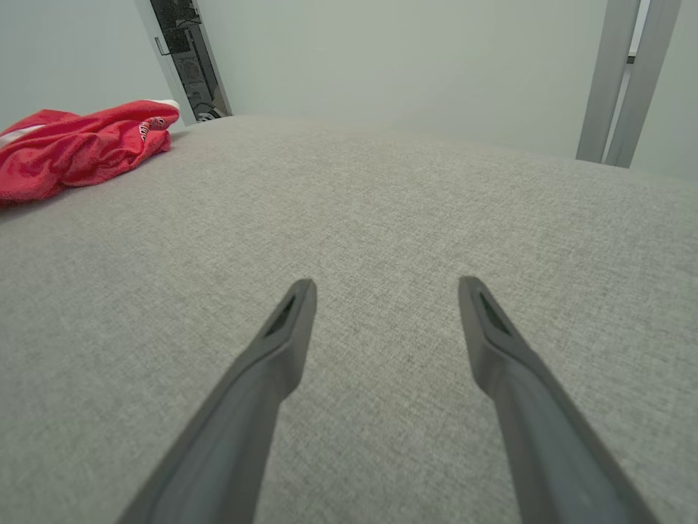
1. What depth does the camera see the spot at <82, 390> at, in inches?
6.0 in
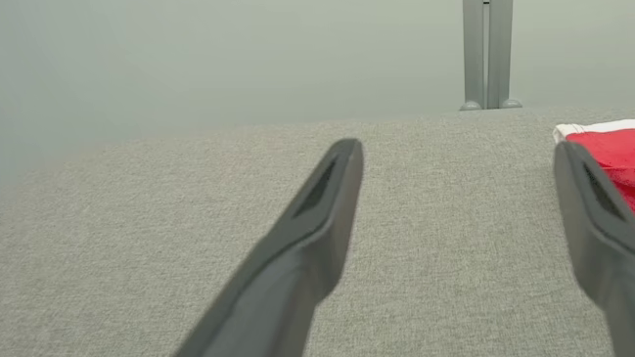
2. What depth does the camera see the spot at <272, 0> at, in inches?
29.2 in
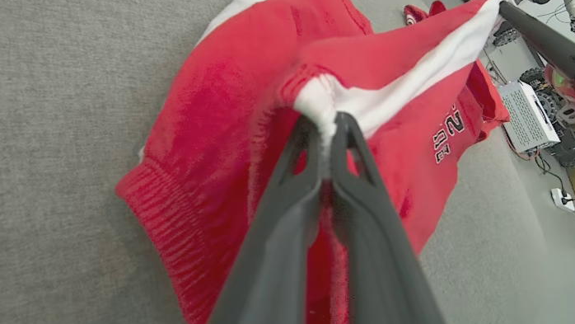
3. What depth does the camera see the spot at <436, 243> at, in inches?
12.8 in
